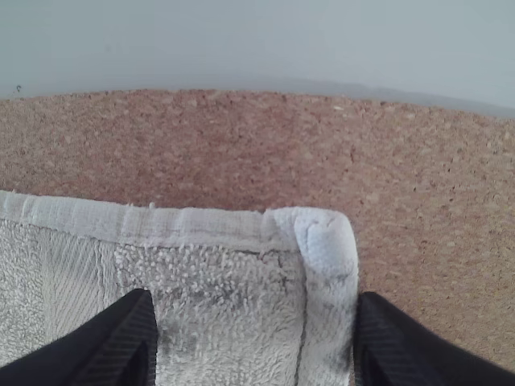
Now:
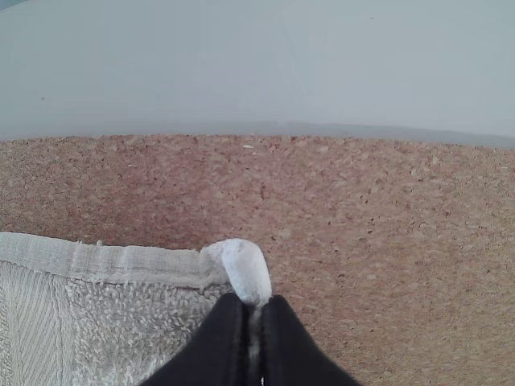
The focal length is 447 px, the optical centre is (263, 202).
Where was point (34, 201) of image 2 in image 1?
[96, 159]
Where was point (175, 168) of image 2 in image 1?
[262, 126]
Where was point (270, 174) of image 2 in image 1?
[360, 137]
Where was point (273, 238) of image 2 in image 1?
[361, 202]
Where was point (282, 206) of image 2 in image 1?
[371, 170]
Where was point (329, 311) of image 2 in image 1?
[410, 277]
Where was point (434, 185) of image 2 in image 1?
[507, 158]
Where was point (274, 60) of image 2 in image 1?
[361, 28]
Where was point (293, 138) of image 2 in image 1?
[382, 103]
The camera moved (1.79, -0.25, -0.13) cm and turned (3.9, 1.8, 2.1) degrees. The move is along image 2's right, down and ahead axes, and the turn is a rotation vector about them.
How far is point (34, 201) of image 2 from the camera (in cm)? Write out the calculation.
Same point in image 1: (96, 159)
Lens distortion: too large to triangulate
Depth by eye ≈ 11.5 cm
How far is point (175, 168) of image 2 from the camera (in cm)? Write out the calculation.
Same point in image 1: (262, 126)
Lens distortion: small
Without the rotation = (262, 126) rotated by (-3.9, -1.8, -2.1) degrees = (246, 157)
Disparity in x = 246 - 175 = 71 px
Pixels from centre = 246 - 263 = -17 px
Depth = (focal length × move right - pixels from centre × move ahead) / disparity = (447 × 1.79 - (-17) × (-0.13)) / 71 = (800.13 - 2.21) / 71 = 797.92 / 71 = 11.2 cm
